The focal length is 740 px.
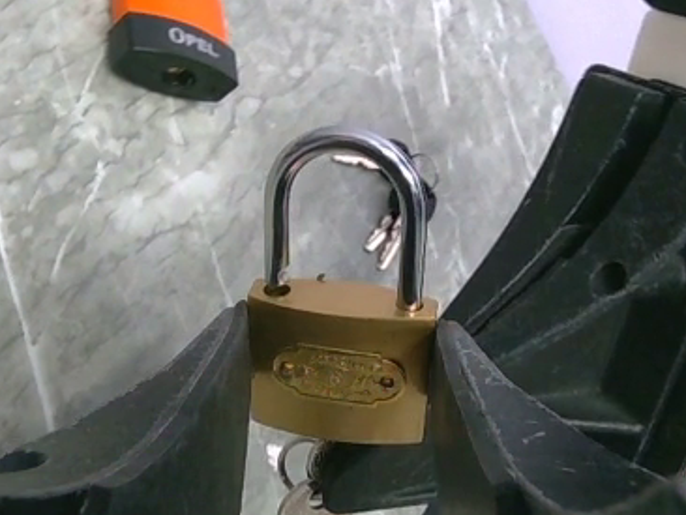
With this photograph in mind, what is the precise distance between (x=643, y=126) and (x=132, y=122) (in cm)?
17.5

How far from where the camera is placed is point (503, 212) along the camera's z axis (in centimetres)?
44.7

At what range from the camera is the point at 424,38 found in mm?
433

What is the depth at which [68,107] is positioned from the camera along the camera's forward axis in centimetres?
24.9

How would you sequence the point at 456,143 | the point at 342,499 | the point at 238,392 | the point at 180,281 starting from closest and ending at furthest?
the point at 238,392 → the point at 342,499 → the point at 180,281 → the point at 456,143

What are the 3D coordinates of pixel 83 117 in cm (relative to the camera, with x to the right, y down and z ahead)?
(-8.8, -4.8, 25.2)

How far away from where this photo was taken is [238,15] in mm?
322

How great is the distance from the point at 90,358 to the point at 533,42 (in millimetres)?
437

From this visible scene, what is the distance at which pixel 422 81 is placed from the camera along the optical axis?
16.46 inches

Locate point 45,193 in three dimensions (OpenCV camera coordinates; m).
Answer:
(-0.093, -0.020, 0.235)

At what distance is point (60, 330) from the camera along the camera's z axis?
227mm

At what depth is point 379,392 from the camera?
0.147m

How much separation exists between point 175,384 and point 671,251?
0.109m

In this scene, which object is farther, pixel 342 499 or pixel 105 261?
pixel 105 261

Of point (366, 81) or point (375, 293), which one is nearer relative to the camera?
point (375, 293)

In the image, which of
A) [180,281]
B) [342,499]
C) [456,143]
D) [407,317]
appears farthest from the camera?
[456,143]

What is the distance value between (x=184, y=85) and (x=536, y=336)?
0.172 m

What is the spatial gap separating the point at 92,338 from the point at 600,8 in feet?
1.645

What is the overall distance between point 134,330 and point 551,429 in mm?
182

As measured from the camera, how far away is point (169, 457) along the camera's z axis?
3.20 inches

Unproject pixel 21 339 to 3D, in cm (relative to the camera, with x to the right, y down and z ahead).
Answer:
(-9.3, 2.4, 21.8)

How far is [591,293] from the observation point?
162 mm

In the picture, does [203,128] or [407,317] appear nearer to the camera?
[407,317]
